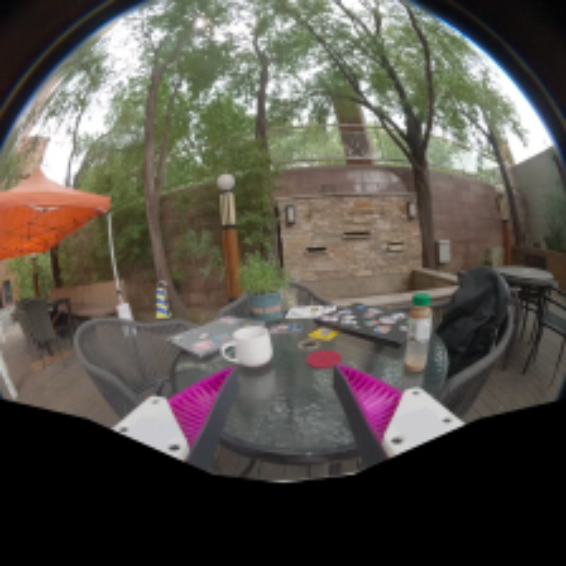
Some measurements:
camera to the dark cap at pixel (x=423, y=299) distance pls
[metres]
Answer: 0.37 metres.
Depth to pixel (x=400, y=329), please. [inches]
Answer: 22 inches.
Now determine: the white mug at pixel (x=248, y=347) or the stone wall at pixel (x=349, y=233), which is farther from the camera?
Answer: The stone wall.
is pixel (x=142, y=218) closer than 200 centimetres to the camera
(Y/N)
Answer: N.
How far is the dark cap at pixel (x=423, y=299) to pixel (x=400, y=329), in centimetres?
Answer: 23 centimetres.
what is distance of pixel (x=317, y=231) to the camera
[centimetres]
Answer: 347 centimetres.
